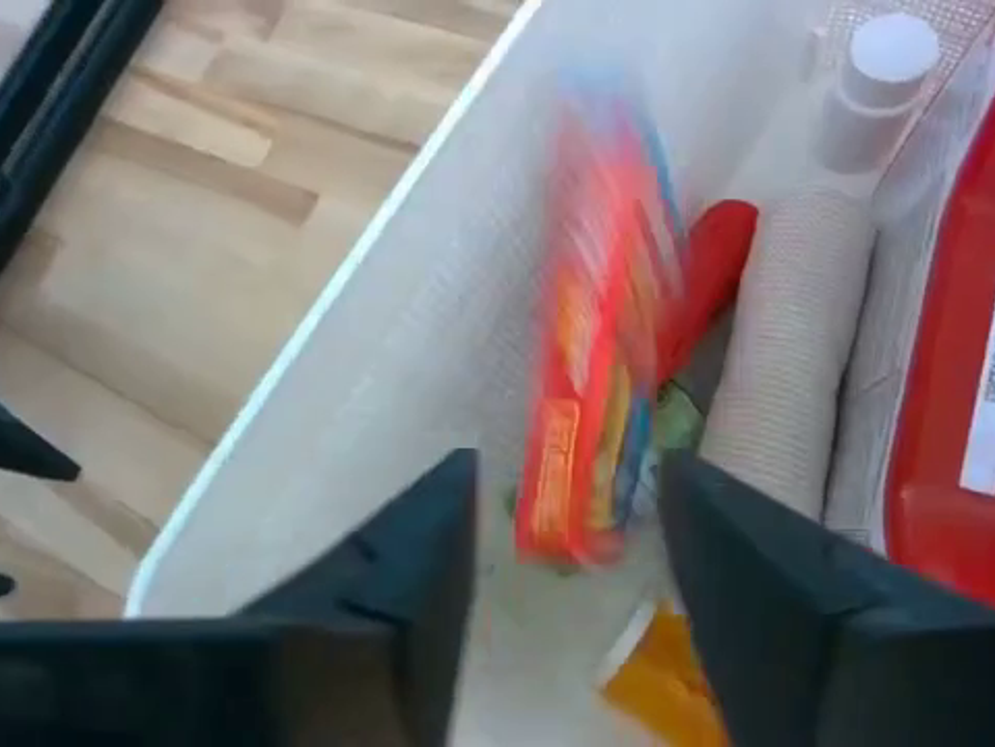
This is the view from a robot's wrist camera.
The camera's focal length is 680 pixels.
[request] Panning which way, right or left, would carry the red roll near (722,229) out of view before it ever reaches the centre?
A) left B) right
[reply] A) left
[request] If a cloth were dragged sideways across the view toward the left, which would be the final one it met, the white-capped bottle near (879,75) or the red roll near (722,229)?
A) the white-capped bottle B) the red roll
[reply] B) the red roll
[request] If the white-capped bottle near (879,75) were knocked straight sideways toward the closer of the photo's left and right edges, which edge would it head for, left or right?
A) right B) left
[reply] A) right
